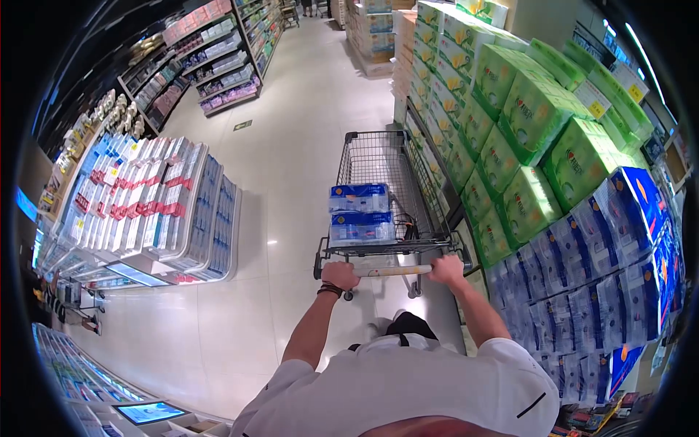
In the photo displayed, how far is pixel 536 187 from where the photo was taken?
0.535m

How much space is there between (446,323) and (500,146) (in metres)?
1.321

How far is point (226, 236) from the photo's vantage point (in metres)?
1.610

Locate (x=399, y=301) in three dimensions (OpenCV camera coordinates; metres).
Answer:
(0.298, 0.520, 1.511)

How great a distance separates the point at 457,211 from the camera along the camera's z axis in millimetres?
1170

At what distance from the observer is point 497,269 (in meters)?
0.842

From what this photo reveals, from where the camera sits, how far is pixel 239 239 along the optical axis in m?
1.815

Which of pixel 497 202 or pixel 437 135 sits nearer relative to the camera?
pixel 497 202

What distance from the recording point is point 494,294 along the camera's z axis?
0.877 meters

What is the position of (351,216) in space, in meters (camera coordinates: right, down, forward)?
(-0.020, -0.039, 0.742)

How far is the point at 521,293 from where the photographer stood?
66.8 centimetres

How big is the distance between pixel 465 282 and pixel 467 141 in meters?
0.680

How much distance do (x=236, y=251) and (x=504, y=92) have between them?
6.809 feet

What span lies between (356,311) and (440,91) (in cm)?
151.4

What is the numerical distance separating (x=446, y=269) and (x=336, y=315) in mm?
1209

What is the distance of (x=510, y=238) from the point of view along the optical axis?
71.1 cm

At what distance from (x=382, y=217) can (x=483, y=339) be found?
18.77 inches

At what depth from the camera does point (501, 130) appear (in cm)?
62.2

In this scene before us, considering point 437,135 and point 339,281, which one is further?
point 437,135

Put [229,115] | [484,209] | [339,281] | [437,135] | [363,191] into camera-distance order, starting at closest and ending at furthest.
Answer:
[339,281]
[363,191]
[484,209]
[437,135]
[229,115]

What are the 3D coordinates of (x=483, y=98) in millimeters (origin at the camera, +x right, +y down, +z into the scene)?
(493, -510, 668)

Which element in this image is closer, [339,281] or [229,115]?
[339,281]

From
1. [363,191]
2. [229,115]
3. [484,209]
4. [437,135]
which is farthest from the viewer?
[229,115]
